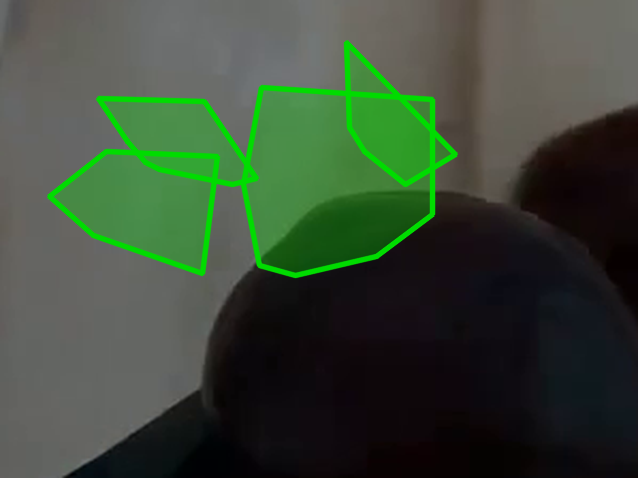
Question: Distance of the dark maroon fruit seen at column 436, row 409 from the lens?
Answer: Around 7 cm.

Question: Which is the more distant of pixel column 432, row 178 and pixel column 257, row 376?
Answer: Pixel column 432, row 178 is further.

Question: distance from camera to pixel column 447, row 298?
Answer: It's roughly 7 cm from the lens.

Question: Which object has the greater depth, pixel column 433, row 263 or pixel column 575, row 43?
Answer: Pixel column 575, row 43 is further away.

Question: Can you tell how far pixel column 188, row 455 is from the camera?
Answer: 8 cm from the camera.

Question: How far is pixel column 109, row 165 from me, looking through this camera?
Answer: Pixel column 109, row 165 sits about 20 cm away.

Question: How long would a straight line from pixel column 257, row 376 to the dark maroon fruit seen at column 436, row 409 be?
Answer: Best guess: 2 cm.

